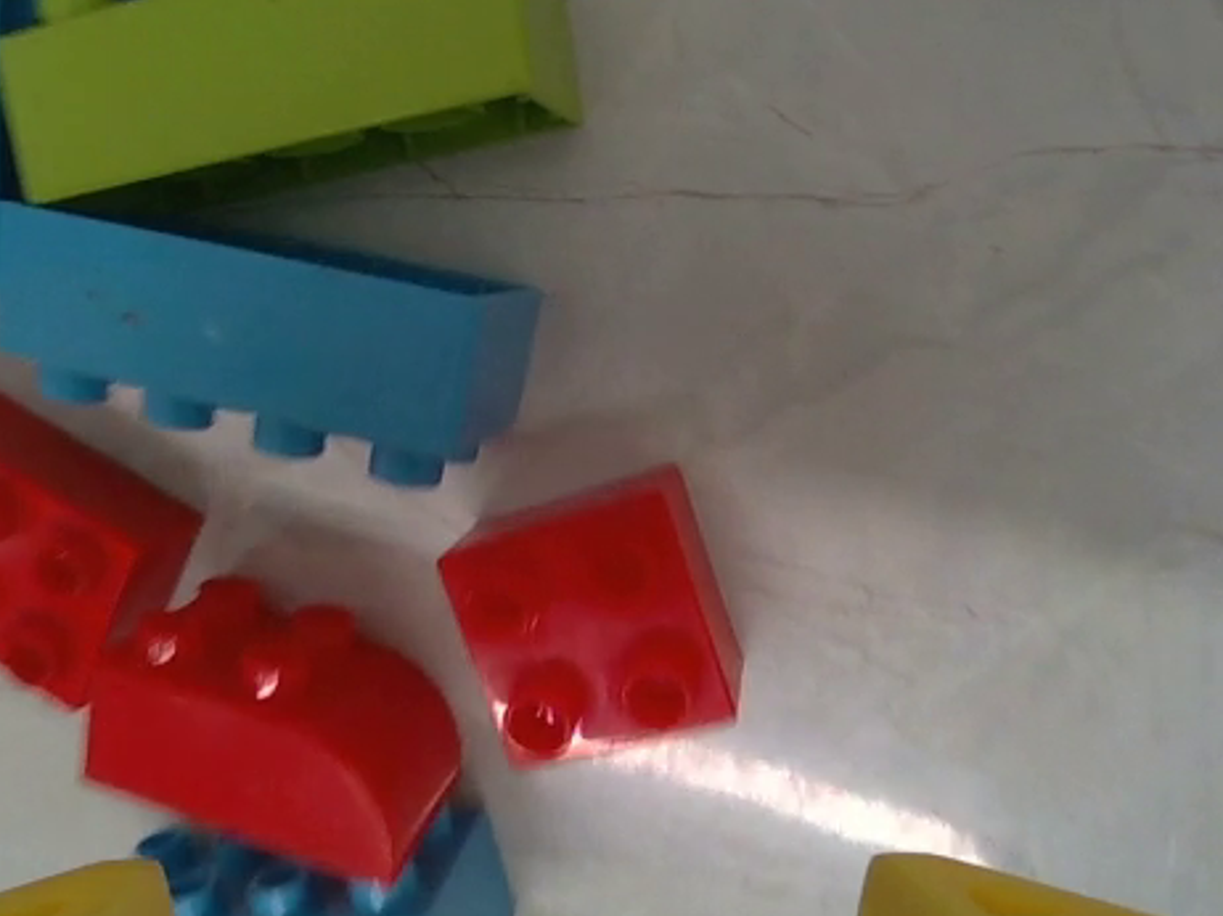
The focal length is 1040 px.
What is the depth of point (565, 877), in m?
0.165
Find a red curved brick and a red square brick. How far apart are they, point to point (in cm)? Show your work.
Red curved brick: pixel (271, 716), depth ≈ 13.6 cm
Red square brick: pixel (594, 610), depth ≈ 13.3 cm
Offset across the image ≈ 4.4 cm
Depth offset = 13.6 − 13.3 = 0.3 cm
Distance = √(offset across the image² + depth offset²) = √(4.4² + 0.3²) = 4.4 cm
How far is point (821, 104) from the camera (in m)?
0.129
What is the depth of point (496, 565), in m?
0.135
